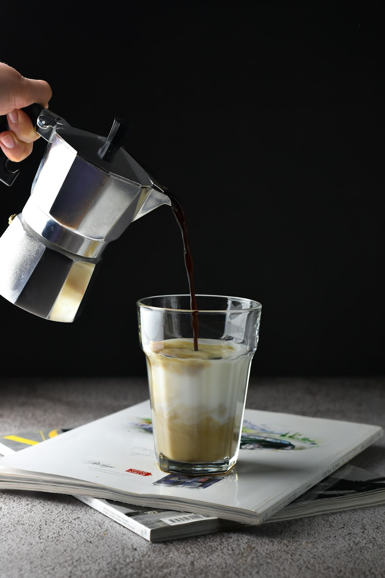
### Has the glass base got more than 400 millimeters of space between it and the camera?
yes

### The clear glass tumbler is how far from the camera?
611 millimeters

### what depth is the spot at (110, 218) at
591 millimeters

